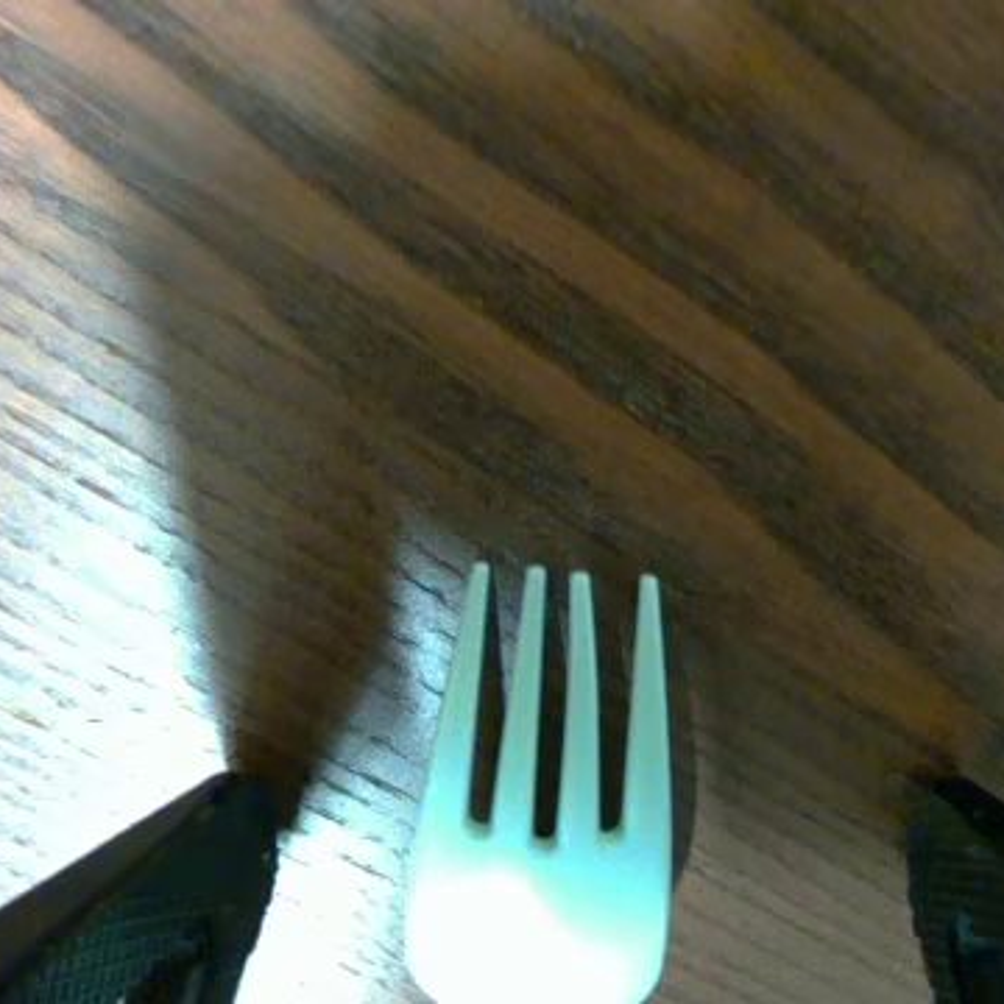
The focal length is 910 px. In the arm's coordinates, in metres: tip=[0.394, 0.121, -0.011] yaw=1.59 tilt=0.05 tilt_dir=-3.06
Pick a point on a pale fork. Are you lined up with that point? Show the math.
Pale fork: at (536, 918)
Going straight down, the gripper lands at: (570, 824)
Gap right in the picture ≈ -0.003 m
Gap up in the picture ≈ 0.001 m
Picture right, in the arm's axes = (cos(yaw), sin(yaw)) = (cos(1.59), sin(1.59)) = (-0.019, 1.000)
Picture up, in the arm's axes = (-sin(yaw), cos(yaw)) = (-1.000, -0.019)
Move = gap right × picture right + gap up × picture up = -0.003 × (-0.019, 1.000) + 0.001 × (-1.000, -0.019) = (-0.001, -0.003) m
Target = tip + move = (0.394, 0.121) + (-0.001, -0.003) = (0.393, 0.118) m
Length of the move = √((-0.001)² + (-0.003)²) = 0.003 m
Lined up (within 0.02 m)? 0.003 < 0.02, so yes
